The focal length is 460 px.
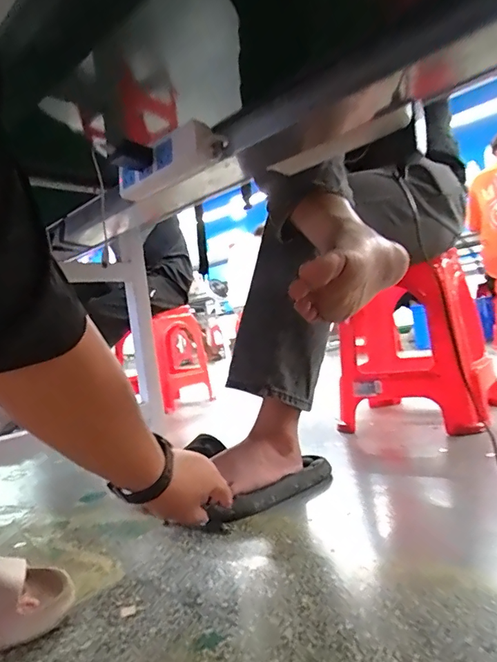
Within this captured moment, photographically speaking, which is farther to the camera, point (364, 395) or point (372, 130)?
point (364, 395)

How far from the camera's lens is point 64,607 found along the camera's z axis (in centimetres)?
48.5

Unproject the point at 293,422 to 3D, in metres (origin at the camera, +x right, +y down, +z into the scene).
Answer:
(0.081, 0.166, 0.827)

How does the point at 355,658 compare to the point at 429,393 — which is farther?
the point at 429,393

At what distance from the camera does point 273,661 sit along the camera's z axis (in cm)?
38.9

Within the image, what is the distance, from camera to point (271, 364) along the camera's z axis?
0.776m

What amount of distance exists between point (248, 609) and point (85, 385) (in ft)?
0.943

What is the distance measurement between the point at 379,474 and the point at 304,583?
0.488 meters

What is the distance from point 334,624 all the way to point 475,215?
2.289 m

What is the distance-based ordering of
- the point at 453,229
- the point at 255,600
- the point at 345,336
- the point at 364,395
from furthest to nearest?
the point at 345,336
the point at 364,395
the point at 453,229
the point at 255,600

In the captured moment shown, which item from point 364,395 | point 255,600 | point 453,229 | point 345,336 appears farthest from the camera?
point 345,336

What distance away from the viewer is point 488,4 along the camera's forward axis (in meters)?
0.415

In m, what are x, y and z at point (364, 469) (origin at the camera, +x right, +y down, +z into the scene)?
(0.246, 0.294, 0.967)

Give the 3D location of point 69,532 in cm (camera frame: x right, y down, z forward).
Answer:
(-28.5, 32.0, 72.8)

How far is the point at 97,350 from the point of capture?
1.171ft

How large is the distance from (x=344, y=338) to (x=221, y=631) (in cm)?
85.8

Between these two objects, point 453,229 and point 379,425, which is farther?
point 379,425

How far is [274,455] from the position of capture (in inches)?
30.08

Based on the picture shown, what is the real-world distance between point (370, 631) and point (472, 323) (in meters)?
0.966

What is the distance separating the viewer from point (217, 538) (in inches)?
24.96

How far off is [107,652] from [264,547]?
23.0 centimetres

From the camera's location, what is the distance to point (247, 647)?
0.411 m

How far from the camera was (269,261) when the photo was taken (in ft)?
2.620
